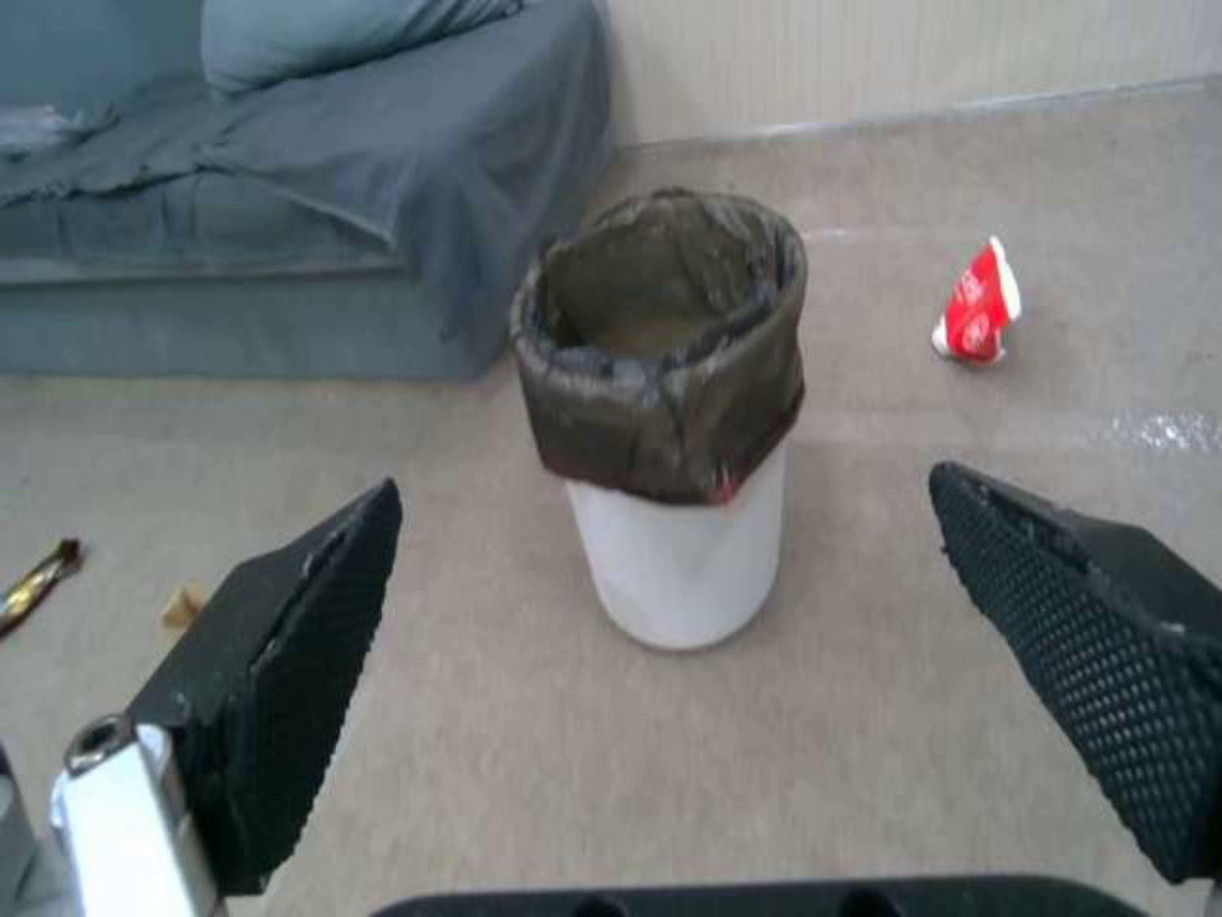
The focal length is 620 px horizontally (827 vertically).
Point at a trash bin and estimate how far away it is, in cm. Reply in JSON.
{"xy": [656, 322], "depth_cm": 65.0}
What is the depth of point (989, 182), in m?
1.094
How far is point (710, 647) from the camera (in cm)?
59.6
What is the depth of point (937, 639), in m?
0.553
